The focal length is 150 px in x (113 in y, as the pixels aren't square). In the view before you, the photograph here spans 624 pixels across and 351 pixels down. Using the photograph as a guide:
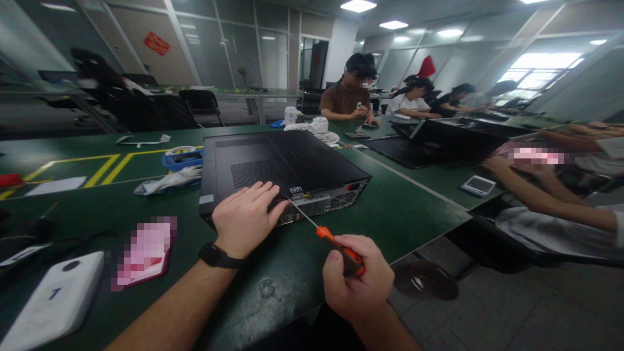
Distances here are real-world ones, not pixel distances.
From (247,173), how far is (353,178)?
245 mm

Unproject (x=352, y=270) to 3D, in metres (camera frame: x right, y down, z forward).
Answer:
(0.056, 0.147, 0.180)

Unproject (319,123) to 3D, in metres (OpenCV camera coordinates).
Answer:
(0.076, -0.357, 0.796)

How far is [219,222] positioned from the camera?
0.755 feet

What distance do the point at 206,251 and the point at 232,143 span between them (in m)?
0.395

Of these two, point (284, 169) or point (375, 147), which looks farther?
point (375, 147)

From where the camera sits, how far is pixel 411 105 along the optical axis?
179.6 centimetres

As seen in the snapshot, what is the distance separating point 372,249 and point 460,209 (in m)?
0.530

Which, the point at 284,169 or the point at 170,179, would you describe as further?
the point at 170,179

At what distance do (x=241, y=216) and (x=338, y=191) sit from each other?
0.224 m

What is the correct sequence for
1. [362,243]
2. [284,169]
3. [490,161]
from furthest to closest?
1. [490,161]
2. [284,169]
3. [362,243]

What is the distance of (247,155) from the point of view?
0.419 meters

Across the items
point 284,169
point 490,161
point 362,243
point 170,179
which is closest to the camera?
point 362,243

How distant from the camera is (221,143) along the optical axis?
474 mm

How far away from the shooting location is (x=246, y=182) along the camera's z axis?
32.3cm

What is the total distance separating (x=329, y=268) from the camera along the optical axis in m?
0.175

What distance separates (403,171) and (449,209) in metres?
0.249

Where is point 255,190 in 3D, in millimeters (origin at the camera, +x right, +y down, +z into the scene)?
(-89, 36, 279)

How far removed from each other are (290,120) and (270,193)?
3.097ft

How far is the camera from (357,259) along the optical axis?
18.0cm

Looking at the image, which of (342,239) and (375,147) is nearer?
(342,239)

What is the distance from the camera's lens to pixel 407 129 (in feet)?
3.553

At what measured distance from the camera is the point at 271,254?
0.338 m
